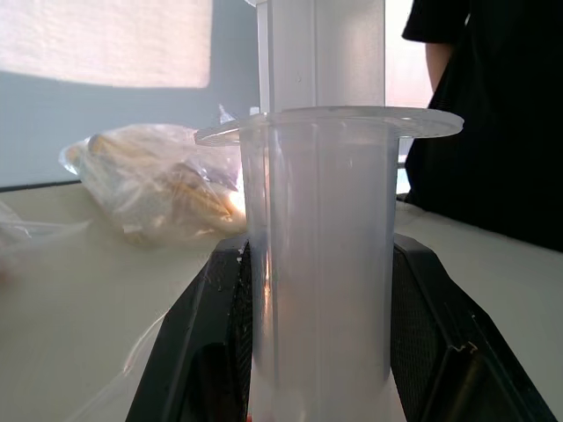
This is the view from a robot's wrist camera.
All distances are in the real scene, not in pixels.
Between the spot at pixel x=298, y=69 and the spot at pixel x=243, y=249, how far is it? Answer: 4.2 cm
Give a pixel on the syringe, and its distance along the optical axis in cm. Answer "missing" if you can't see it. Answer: x=321, y=256, 7.4 cm
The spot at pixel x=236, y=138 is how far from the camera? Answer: 8.2 cm
